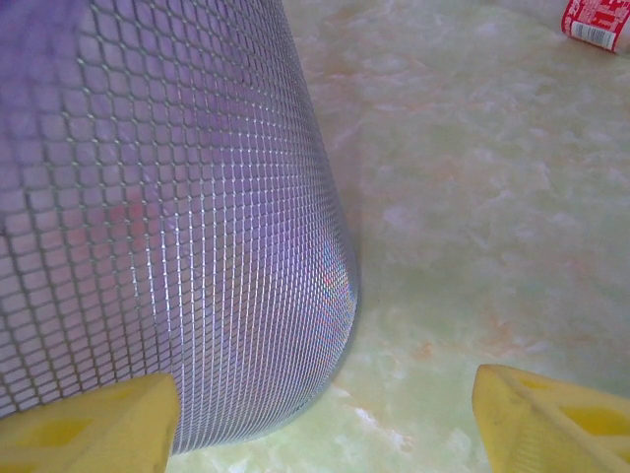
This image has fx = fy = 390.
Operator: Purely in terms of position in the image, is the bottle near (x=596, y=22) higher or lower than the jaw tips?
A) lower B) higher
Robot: B)
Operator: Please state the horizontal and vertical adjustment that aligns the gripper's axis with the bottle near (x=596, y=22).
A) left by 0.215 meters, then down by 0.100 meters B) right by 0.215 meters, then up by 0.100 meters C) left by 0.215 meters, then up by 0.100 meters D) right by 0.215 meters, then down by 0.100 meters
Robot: B)
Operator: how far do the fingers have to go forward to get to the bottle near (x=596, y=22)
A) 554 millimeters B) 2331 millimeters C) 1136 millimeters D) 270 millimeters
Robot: D)
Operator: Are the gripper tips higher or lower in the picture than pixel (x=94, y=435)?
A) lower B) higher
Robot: B)
